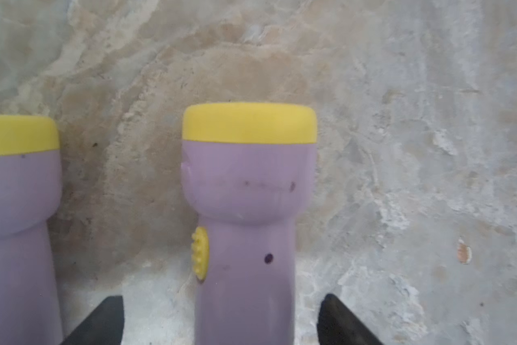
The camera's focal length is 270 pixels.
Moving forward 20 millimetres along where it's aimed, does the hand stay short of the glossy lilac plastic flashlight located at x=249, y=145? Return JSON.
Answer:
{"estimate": false}
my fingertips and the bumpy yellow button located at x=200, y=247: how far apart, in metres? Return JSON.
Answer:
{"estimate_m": 0.023}
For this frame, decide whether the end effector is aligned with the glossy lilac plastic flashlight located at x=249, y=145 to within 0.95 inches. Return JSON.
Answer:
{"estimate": false}
